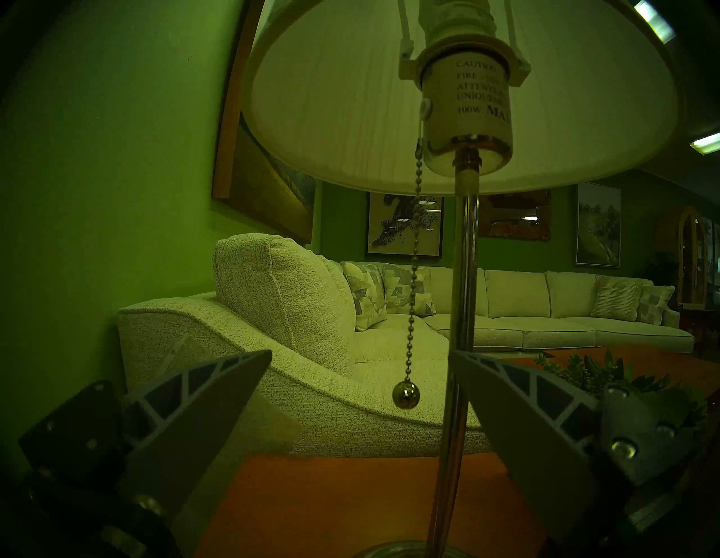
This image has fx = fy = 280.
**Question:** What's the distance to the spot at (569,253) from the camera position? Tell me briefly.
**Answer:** From where the picture was taken, the spot at (569,253) is about 284.1 cm away.

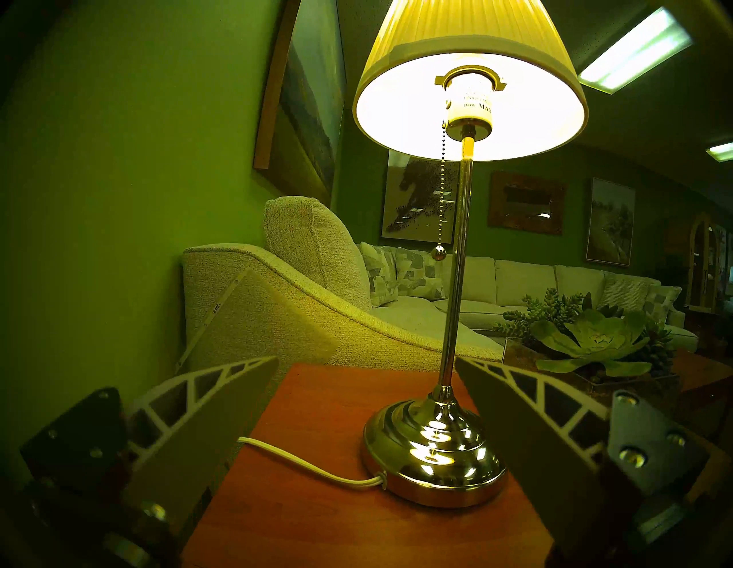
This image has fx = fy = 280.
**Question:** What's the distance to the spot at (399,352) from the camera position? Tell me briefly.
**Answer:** From where the picture was taken, the spot at (399,352) is about 52.8 cm away.

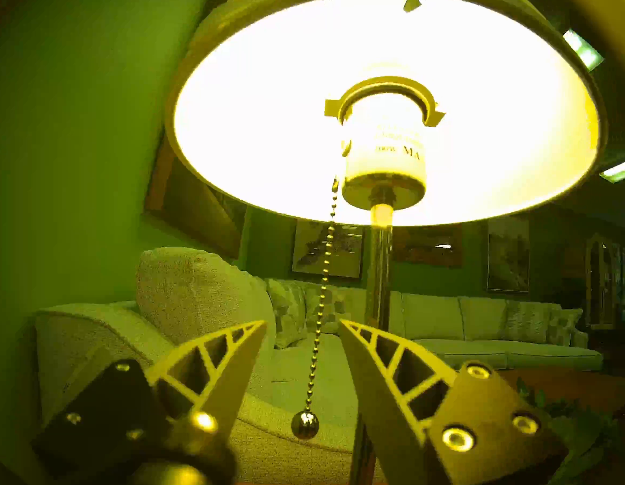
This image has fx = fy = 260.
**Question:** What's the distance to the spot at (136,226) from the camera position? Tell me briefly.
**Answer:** From where the picture was taken, the spot at (136,226) is about 66.7 cm away.

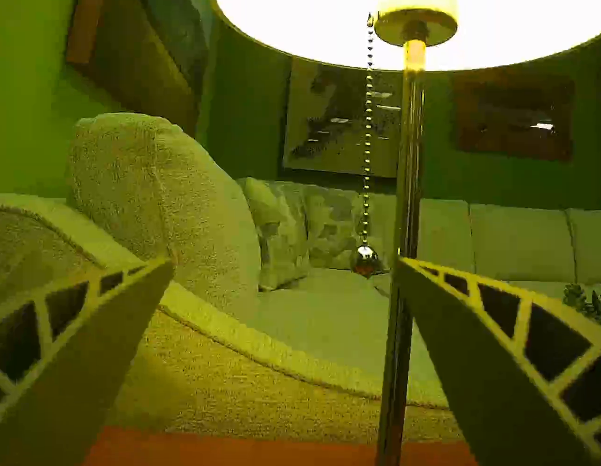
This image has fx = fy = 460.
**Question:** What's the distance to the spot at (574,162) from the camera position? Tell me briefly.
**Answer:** From where the picture was taken, the spot at (574,162) is about 307.4 cm away.

